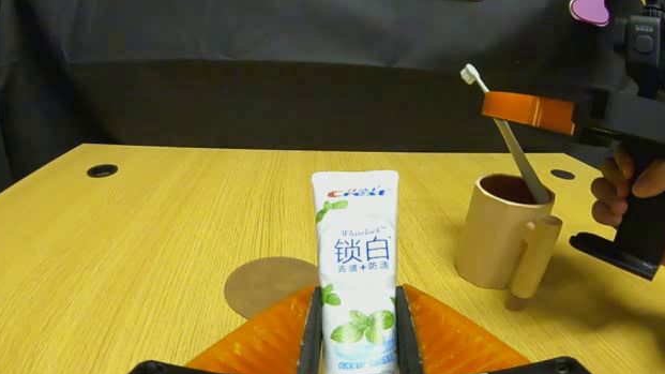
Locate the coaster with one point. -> column 265, row 285
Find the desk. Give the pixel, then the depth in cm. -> column 107, row 264, 25 centimeters
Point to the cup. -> column 499, row 230
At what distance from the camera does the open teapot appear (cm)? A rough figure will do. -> I'd need a view that shows the open teapot, and this one doesn't.
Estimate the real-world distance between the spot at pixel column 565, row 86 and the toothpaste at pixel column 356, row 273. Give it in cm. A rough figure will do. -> About 71 centimeters apart.
